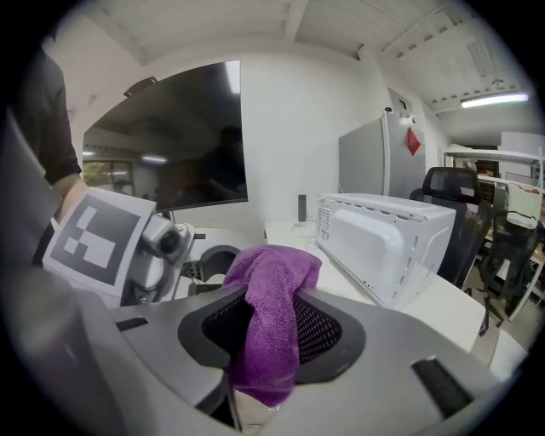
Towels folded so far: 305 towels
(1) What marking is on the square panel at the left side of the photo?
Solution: It has a blocky pattern of white squares on a dark gray square with a white border.
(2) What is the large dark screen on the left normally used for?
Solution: displaying video or images
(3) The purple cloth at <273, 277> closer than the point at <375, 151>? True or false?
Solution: true
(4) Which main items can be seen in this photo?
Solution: towel, screen, microwave, office chairs, fridge, shelves
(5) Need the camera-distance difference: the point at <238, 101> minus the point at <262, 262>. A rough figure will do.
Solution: 0.32 metres
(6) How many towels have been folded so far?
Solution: So far, 305 towels have been folded.
